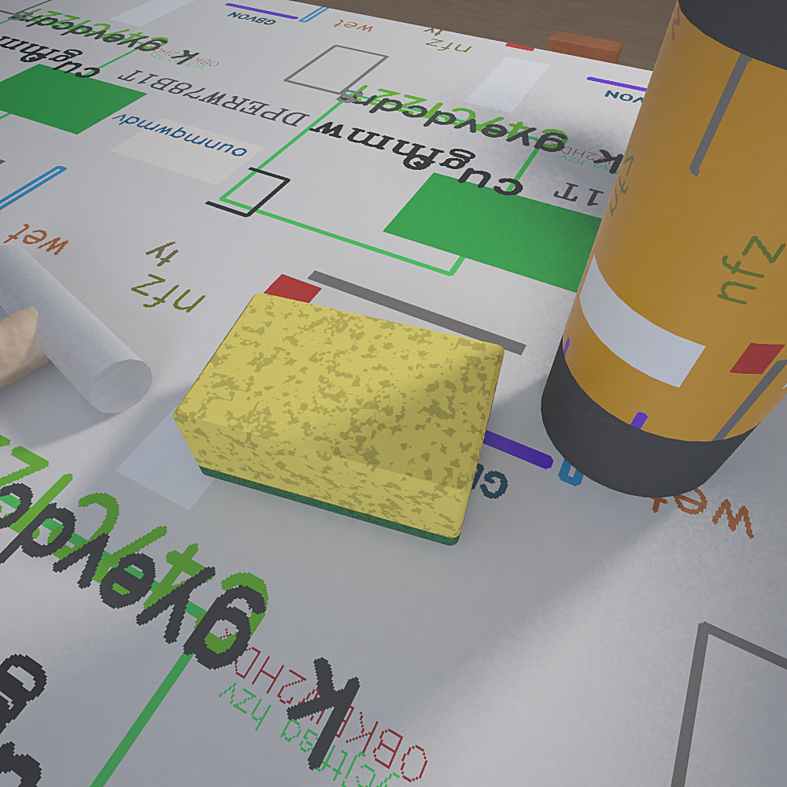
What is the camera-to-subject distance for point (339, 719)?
170 mm

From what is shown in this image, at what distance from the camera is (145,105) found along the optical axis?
41.6cm

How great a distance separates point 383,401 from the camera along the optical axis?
0.195 m

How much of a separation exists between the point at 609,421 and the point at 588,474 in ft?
0.112

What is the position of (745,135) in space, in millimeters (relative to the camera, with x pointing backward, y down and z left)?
(-117, -54, -74)

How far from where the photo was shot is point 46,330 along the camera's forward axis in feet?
0.781

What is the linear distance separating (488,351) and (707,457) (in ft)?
0.277

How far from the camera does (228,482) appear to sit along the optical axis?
22.0 centimetres

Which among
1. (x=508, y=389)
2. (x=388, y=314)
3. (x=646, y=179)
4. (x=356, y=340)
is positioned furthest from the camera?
(x=388, y=314)

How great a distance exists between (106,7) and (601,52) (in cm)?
154.3

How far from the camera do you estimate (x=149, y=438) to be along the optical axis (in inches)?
9.18

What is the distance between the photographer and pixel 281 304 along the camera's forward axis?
225mm

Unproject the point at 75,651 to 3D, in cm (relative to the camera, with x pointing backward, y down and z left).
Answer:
(-18.2, 8.4, 10.4)

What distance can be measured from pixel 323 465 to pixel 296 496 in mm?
34

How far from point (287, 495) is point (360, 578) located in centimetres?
4.2

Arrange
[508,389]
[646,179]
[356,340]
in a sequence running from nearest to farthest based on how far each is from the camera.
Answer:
[646,179] < [356,340] < [508,389]

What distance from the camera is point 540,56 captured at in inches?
18.58

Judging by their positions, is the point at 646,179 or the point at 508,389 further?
the point at 508,389

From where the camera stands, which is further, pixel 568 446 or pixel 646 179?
pixel 568 446

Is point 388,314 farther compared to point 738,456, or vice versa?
point 388,314

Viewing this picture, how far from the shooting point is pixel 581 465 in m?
0.220

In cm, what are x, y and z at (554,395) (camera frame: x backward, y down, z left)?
(-22.2, 0.1, -6.4)

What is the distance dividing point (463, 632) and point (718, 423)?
0.107 metres
